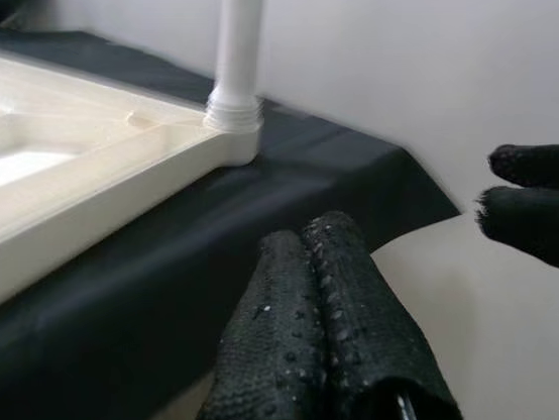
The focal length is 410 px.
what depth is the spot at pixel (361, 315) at 62 mm
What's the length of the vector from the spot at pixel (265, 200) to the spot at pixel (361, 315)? 340 mm
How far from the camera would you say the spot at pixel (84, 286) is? 267 mm
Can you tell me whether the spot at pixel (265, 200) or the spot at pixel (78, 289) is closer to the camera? the spot at pixel (78, 289)
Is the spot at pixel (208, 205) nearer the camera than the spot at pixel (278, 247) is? no
